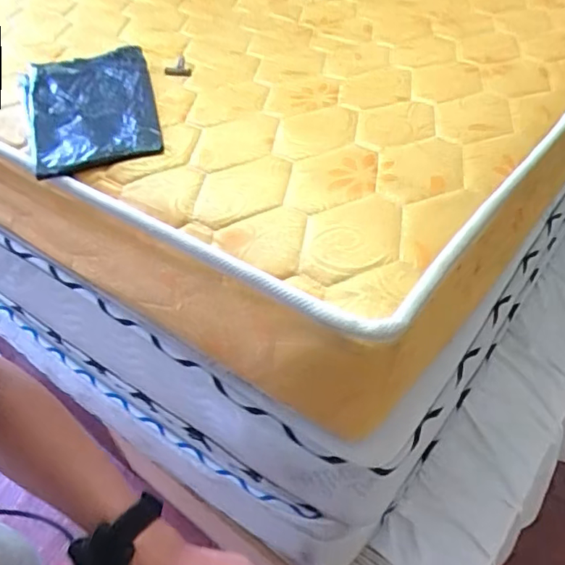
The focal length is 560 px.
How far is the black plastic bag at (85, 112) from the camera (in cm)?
81.7
